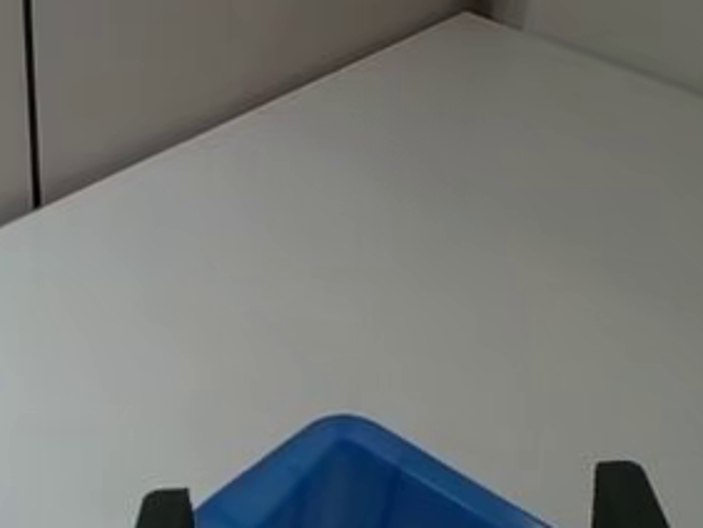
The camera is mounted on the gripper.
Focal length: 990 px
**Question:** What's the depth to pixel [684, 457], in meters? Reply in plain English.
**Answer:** 0.40 m.

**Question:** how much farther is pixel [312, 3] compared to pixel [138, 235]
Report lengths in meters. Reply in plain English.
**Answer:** Pixel [312, 3] is 0.14 m farther back.

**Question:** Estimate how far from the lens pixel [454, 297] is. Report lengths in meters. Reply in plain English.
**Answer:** About 0.46 m.

